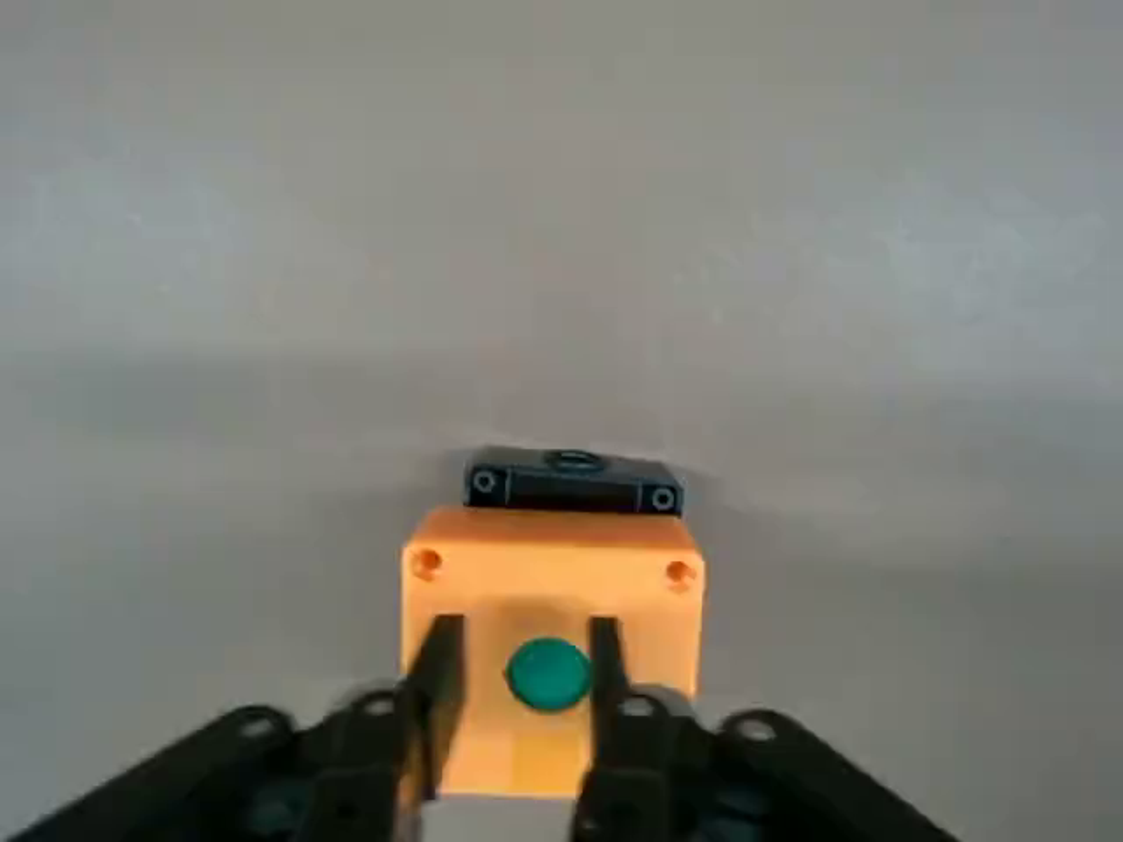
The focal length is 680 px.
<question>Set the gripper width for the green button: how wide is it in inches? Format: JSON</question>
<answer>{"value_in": 0.8}</answer>
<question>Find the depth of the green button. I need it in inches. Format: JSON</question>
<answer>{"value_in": 6.7}</answer>
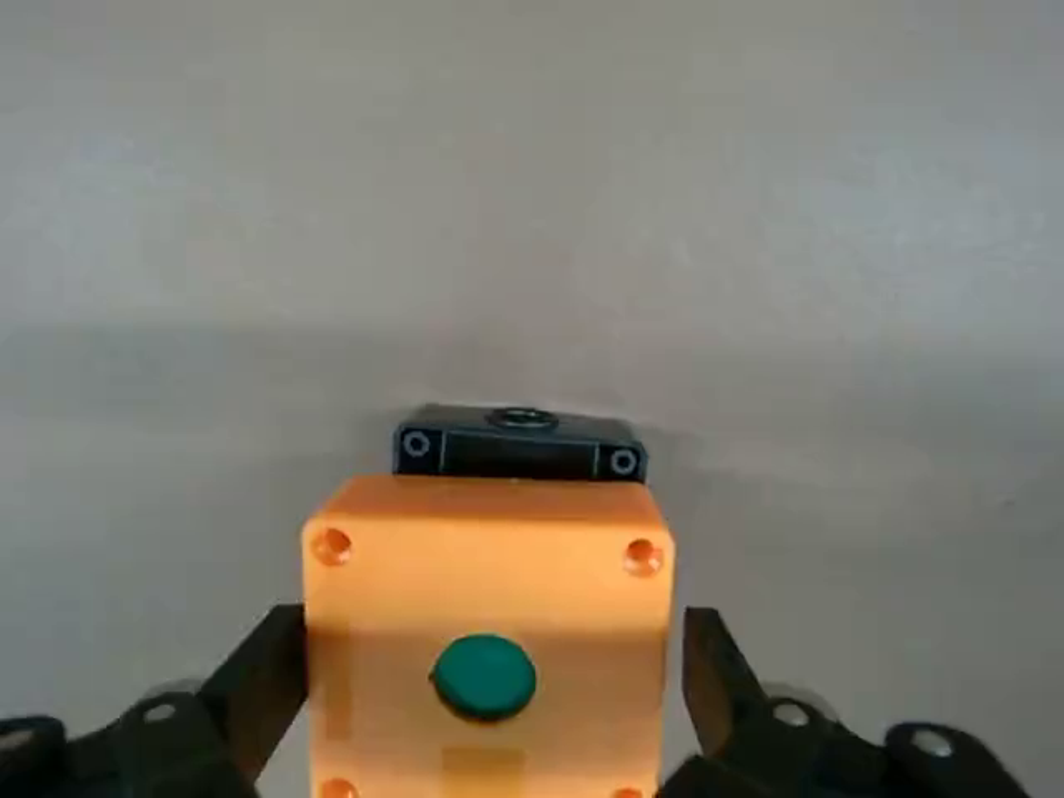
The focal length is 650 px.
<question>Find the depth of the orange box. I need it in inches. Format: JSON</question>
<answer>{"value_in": 5.1}</answer>
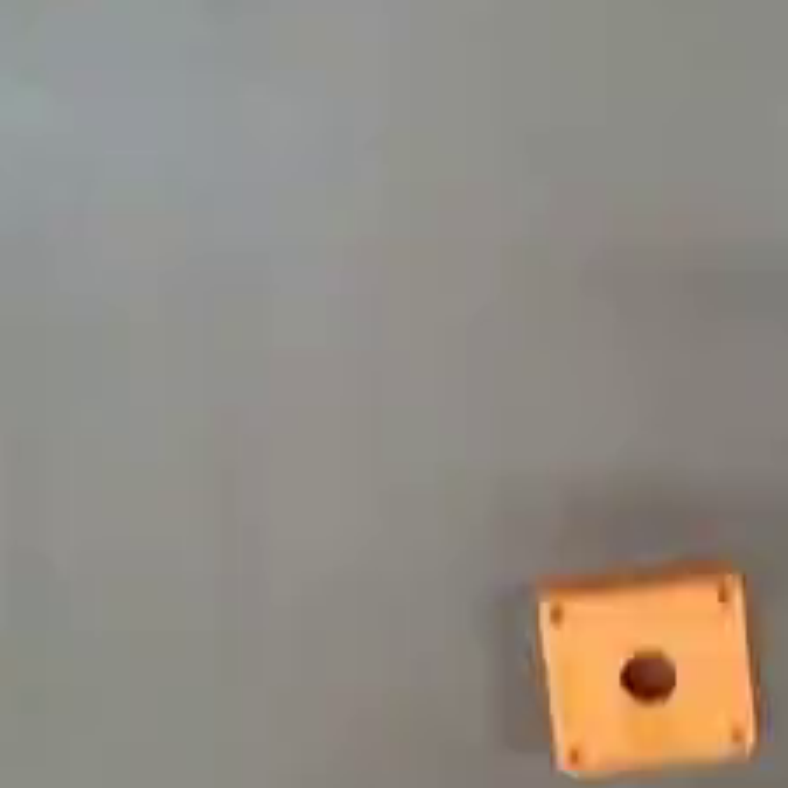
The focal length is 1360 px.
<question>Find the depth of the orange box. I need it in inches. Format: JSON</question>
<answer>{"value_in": 20.5}</answer>
